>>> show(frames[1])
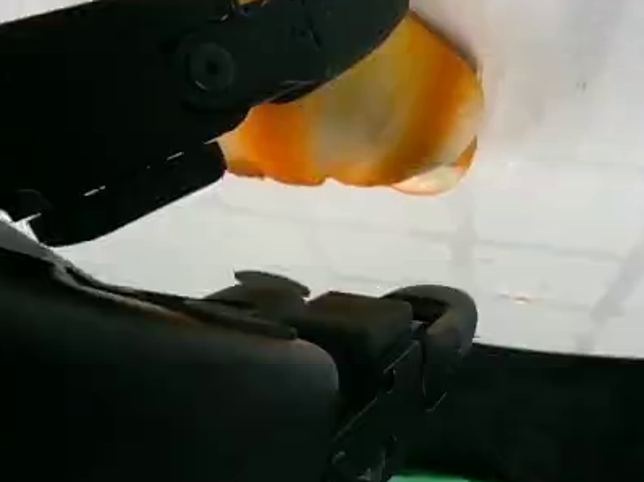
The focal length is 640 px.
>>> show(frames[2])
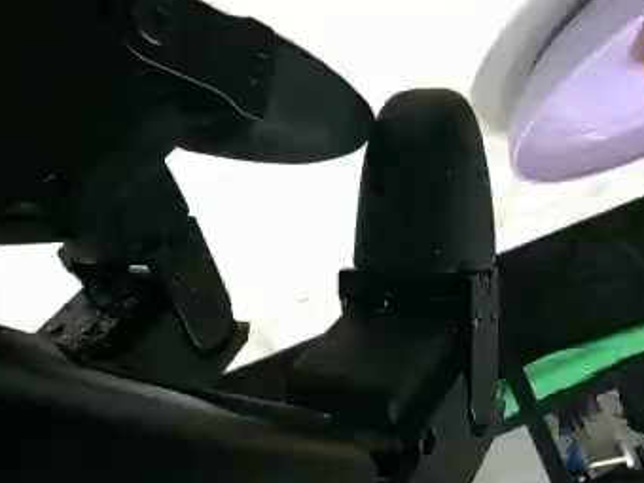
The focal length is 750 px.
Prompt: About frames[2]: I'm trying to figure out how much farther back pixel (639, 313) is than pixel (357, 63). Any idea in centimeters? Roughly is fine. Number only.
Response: 65

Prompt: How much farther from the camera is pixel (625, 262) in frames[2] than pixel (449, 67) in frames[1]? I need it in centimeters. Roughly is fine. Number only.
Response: 73

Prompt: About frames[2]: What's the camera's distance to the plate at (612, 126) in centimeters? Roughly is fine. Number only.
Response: 37

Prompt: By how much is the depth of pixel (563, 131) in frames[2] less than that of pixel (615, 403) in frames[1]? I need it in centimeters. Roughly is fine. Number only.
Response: 37

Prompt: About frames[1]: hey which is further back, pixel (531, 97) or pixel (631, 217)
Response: pixel (631, 217)

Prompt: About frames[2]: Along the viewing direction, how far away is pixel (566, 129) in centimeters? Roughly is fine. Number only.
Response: 35

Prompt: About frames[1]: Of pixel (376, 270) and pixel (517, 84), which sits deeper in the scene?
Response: pixel (376, 270)

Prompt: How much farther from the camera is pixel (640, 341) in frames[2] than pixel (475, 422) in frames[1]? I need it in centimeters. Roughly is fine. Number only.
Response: 22

